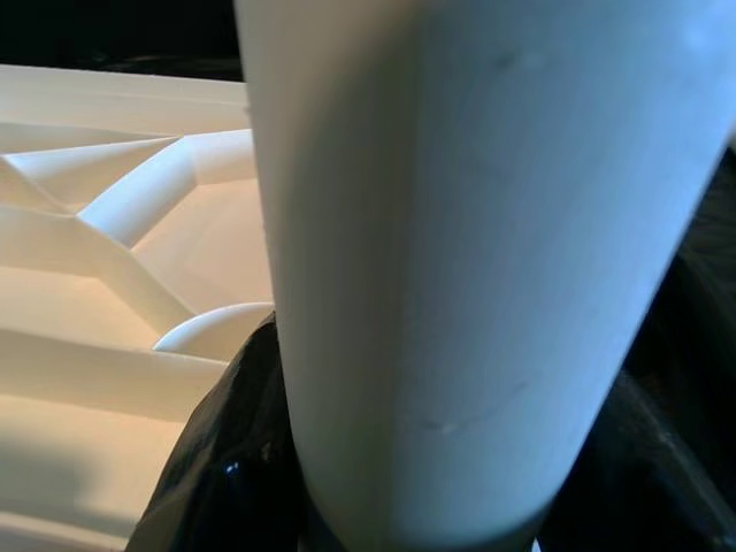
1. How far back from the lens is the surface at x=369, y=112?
4.4 centimeters.
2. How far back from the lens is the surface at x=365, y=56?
4.2 centimeters.
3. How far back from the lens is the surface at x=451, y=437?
5.1 centimeters.
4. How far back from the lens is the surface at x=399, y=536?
5.6 centimeters.
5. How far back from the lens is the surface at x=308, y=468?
6.0 centimeters.
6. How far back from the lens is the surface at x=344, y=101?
4.5 centimeters.
